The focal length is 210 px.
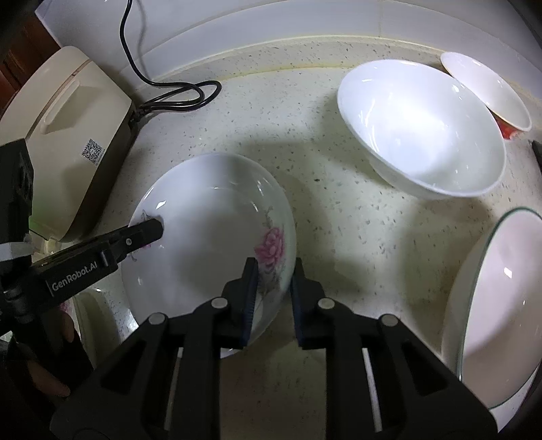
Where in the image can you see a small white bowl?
(488,91)

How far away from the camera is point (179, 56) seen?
221 millimetres

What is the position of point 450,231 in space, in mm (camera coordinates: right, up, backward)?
(127, -12, -109)

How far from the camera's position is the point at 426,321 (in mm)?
94

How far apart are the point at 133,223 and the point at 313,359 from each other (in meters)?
0.174

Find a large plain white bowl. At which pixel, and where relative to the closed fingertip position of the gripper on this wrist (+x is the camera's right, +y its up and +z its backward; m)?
[423, 125], offset (0.123, 0.110, 0.002)

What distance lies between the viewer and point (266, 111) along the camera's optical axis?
0.195 meters

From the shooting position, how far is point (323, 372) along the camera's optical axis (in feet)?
0.331

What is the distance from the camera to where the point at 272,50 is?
198 millimetres

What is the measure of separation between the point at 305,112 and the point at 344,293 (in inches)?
6.27

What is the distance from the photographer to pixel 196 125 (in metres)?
0.219

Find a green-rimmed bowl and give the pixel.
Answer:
[501, 305]

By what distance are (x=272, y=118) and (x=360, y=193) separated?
0.111 meters

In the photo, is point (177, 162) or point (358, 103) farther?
point (177, 162)

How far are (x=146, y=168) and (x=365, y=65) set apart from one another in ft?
0.827

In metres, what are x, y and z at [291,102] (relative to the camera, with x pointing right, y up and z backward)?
(0.019, 0.114, -0.191)

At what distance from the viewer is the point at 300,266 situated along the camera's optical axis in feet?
0.359

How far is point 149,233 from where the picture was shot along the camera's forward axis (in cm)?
14.6

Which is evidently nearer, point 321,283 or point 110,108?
point 321,283

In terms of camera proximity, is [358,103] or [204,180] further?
[204,180]
